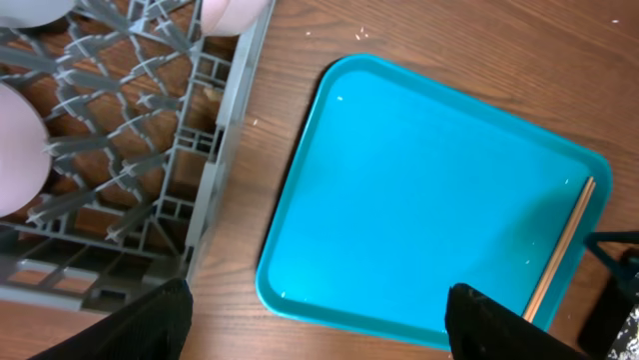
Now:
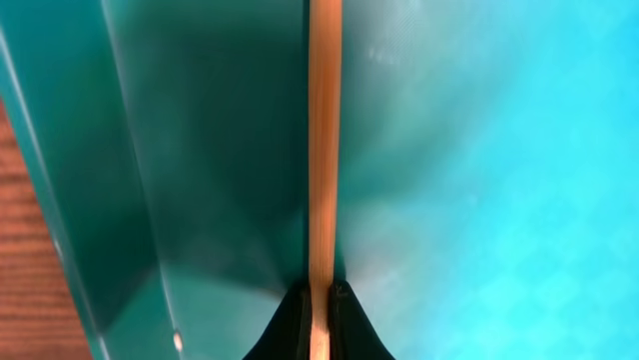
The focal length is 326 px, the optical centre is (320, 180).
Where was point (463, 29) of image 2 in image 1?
[381, 139]
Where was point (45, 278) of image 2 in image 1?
[265, 161]
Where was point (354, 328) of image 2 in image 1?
on the gripper
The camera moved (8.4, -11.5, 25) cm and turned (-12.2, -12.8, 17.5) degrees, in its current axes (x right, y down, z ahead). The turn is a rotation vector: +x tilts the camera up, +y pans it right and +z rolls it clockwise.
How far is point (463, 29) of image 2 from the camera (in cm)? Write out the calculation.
In image 1: (381, 139)
Lens distortion: small
With the camera's turn undone = (381, 139) rotated by (12.2, 12.8, -17.5) degrees = (437, 30)
Disparity in x = 437 − 463 = -26 px
Pixels from centre = 437 − 320 = 117 px
Depth = (focal length × move right − pixels from centre × move ahead) / disparity = (326 × 8.4 − 117 × 25) / (-26) = (2738.4 − 2925) / (-26) = -186.6 / (-26) = 7.2 cm
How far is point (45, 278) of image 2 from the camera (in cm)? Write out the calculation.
In image 1: (265, 161)
Lens distortion: small
With the camera's turn undone = (265, 161) rotated by (12.2, 12.8, -17.5) degrees = (323, 98)
Disparity in x = 323 − 45 = 278 px
Pixels from centre = 323 − 320 = 3 px
Depth = (focal length × move right − pixels from centre × move ahead) / disparity = (326 × 8.4 − 3 × 25) / 278 = (2738.4 − 75) / 278 = 2663.4 / 278 = 9.6 cm
